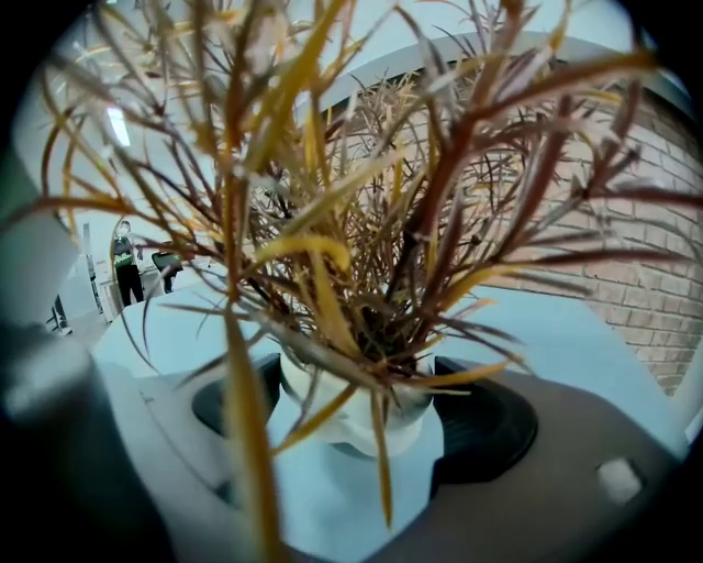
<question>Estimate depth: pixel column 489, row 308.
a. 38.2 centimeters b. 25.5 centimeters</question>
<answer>b</answer>
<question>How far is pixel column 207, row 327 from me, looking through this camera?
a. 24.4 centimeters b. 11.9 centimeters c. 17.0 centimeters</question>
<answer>a</answer>
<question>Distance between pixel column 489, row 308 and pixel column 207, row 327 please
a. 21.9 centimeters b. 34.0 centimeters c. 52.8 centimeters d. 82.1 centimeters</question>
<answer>c</answer>
